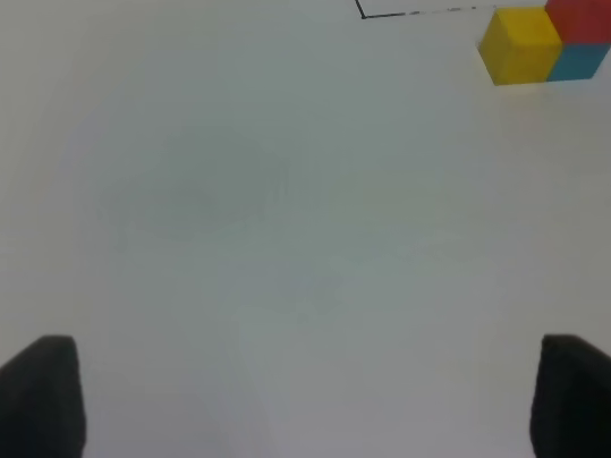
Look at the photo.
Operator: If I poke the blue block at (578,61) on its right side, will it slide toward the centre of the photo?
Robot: Yes.
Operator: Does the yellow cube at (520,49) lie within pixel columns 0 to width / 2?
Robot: No.
